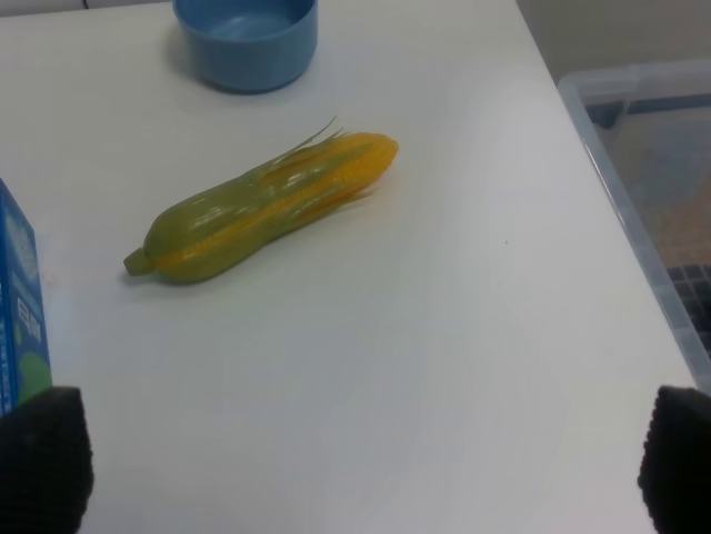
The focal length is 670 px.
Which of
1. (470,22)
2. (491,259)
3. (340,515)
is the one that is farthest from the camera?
(470,22)

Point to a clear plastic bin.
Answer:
[650, 200]

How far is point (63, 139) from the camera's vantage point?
1.704 feet

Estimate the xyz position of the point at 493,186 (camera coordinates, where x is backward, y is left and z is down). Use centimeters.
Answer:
(-49.2, -10.3, -6.2)

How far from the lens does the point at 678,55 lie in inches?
26.41

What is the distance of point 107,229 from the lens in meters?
0.47

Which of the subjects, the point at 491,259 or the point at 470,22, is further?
the point at 470,22

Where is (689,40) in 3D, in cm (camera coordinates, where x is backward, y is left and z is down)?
(-66.1, -32.9, -22.5)

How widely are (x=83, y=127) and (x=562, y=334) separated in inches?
15.26

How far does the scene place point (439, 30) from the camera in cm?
60.2

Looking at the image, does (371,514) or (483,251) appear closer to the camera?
(371,514)

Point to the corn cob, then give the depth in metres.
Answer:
[261,210], 0.431 metres

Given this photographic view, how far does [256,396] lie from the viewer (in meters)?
0.39

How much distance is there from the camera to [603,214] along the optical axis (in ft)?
1.55

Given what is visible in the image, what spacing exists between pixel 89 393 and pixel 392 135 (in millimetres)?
288

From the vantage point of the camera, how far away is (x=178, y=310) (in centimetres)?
43.0

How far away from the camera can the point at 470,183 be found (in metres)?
0.49

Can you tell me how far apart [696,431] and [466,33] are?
549mm

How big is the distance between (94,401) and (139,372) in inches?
1.14
